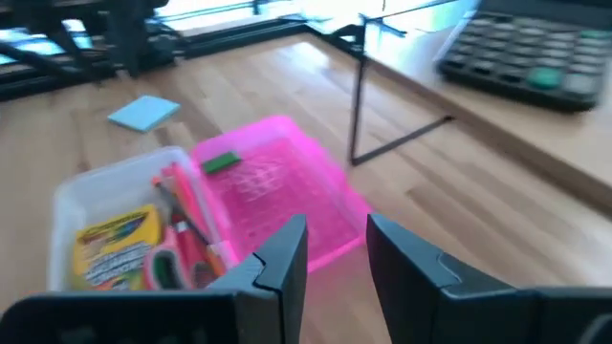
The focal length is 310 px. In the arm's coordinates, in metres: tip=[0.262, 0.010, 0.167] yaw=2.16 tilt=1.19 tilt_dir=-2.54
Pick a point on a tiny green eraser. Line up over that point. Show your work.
Tiny green eraser: at (220, 162)
Going straight down, the gripper lands: below the image
Offset right in the image ~ -0.131 m
Offset up in the image ~ 0.231 m
Image right, in the arm's axes = (cos(yaw), sin(yaw)) = (cos(2.16), sin(2.16)) = (-0.556, 0.831)
Image up, in the arm's axes = (-sin(yaw), cos(yaw)) = (-0.831, -0.556)
Move = offset right * image right + offset up * image up = -0.131 * (-0.556, 0.831) + 0.231 * (-0.831, -0.556) = (-0.119, -0.237) m
Goal = tip + move = (0.262, 0.010) + (-0.119, -0.237) = (0.143, -0.227) m
Length of the move = sqrt((-0.119)**2 + (-0.237)**2) = 0.265 m
Lined up already (within 0.02 m)? 0.265 >= 0.02, so no
